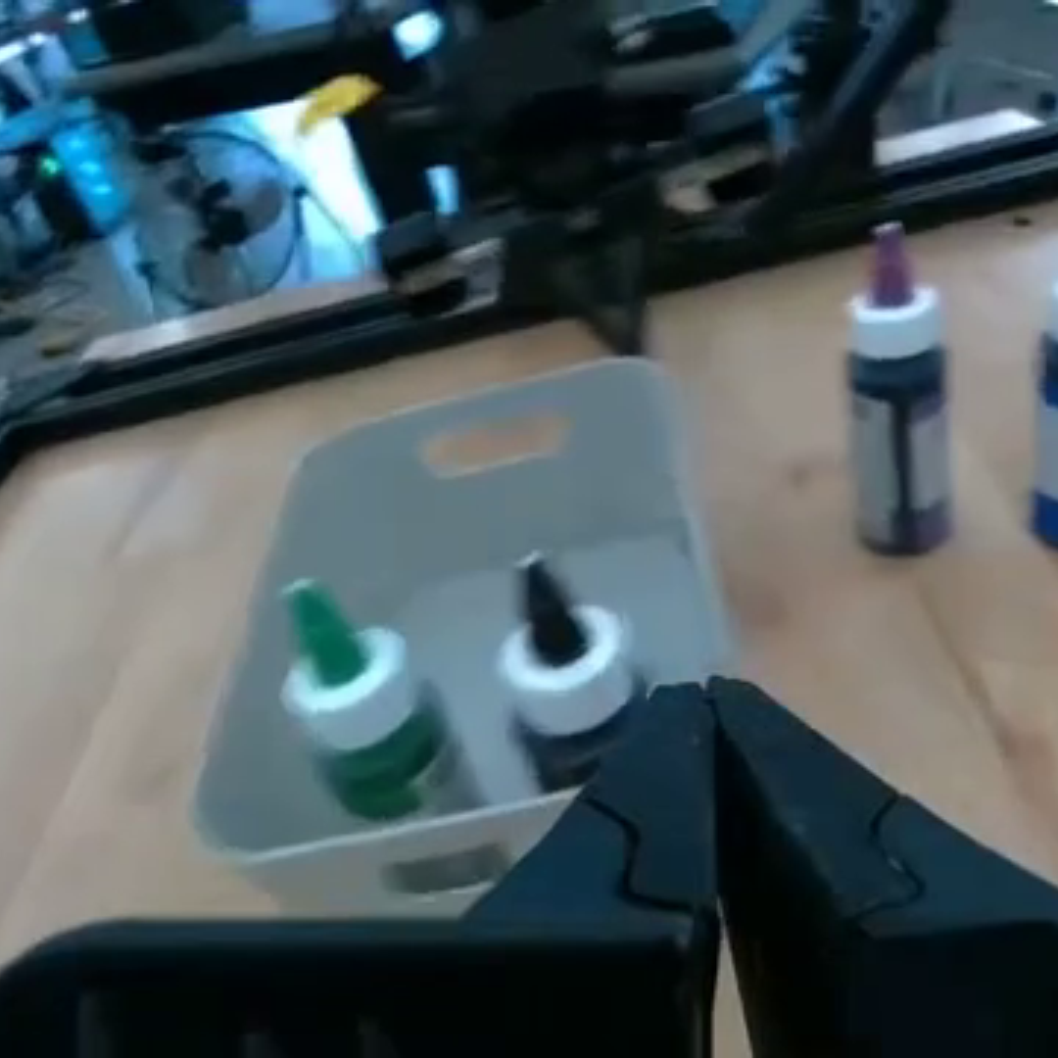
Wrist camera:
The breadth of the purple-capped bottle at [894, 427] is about 1.2 inches.
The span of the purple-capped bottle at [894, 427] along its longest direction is 4.6 inches.
